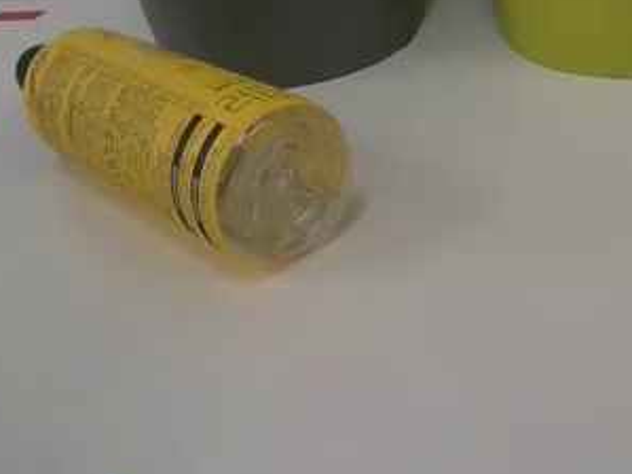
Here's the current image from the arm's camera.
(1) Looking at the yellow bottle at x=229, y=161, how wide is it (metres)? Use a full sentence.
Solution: The span of the yellow bottle at x=229, y=161 from edge to edge is 0.056 metres.
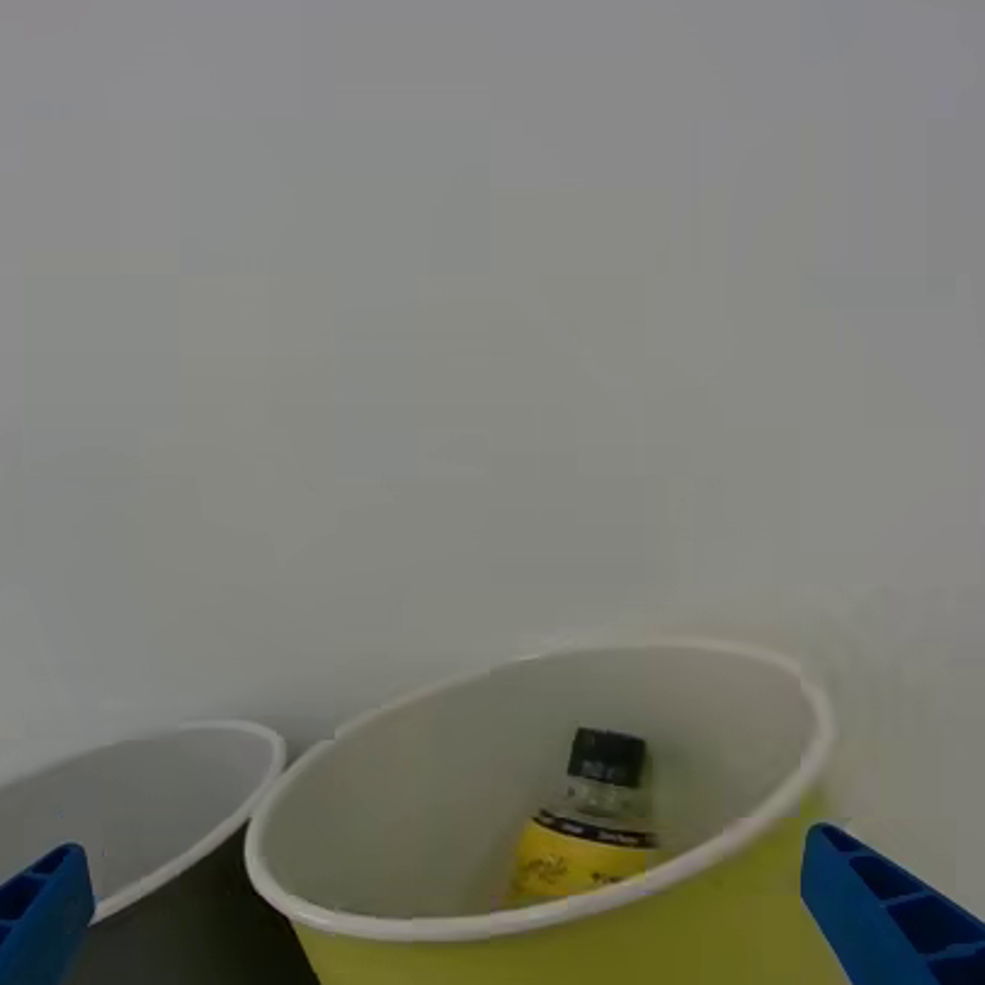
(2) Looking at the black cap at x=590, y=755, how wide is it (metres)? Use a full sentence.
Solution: The span of the black cap at x=590, y=755 from edge to edge is 0.029 metres.
